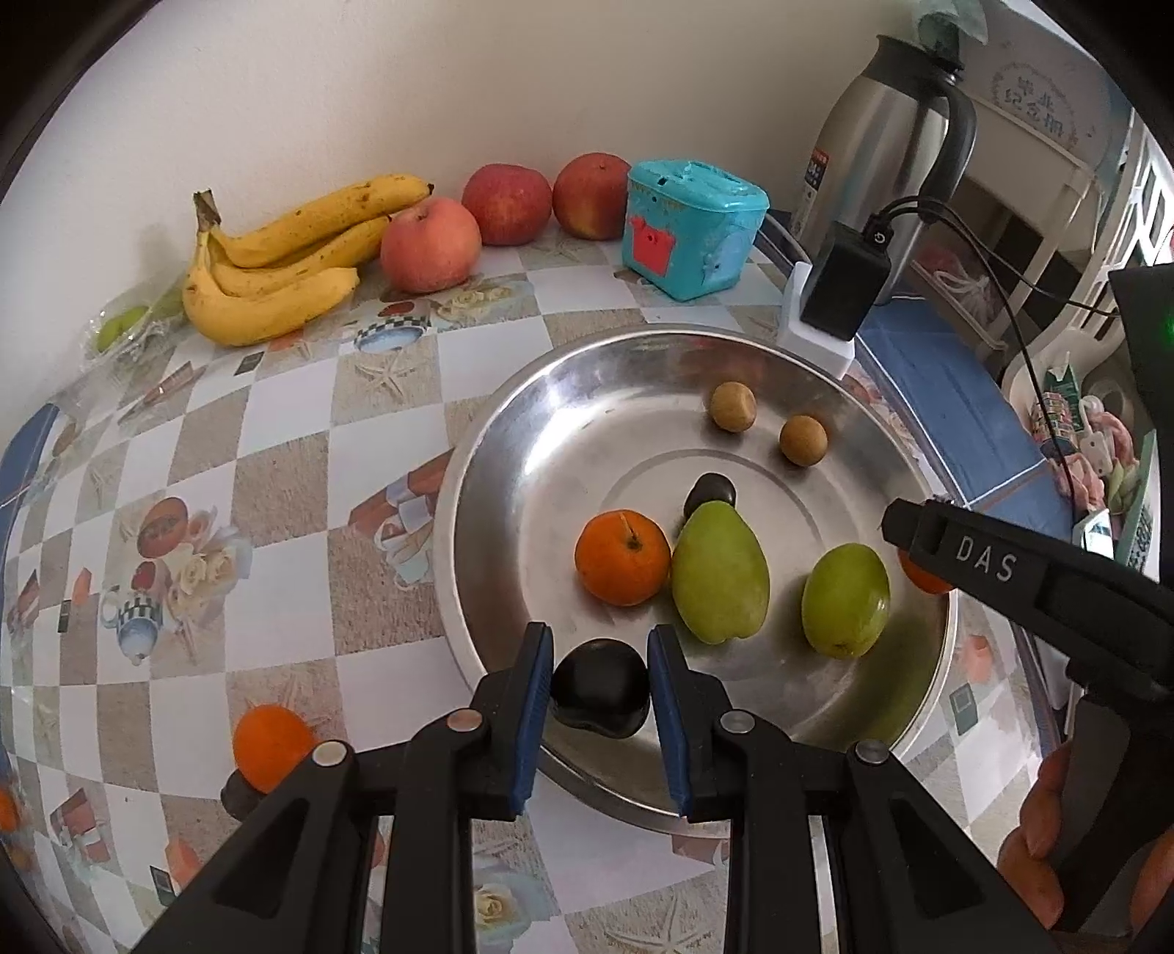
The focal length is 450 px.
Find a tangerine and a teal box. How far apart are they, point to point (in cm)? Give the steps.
Tangerine: pixel (621, 551), depth ≈ 16.4 cm
Teal box: pixel (690, 227), depth ≈ 23.5 cm
Difference in the image plane ≈ 19.9 cm
Depth difference = 23.5 - 16.4 = 7.1 cm
Total distance = √(difference in the image plane² + depth difference²) = √(19.9² + 7.1²) = 21.1 cm
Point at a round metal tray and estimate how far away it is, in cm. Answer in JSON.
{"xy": [605, 425], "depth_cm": 22.4}
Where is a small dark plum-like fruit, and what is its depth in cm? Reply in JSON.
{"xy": [601, 680], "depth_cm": 11.1}
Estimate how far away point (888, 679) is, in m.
0.160
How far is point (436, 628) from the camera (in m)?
0.174
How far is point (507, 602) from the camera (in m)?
0.171
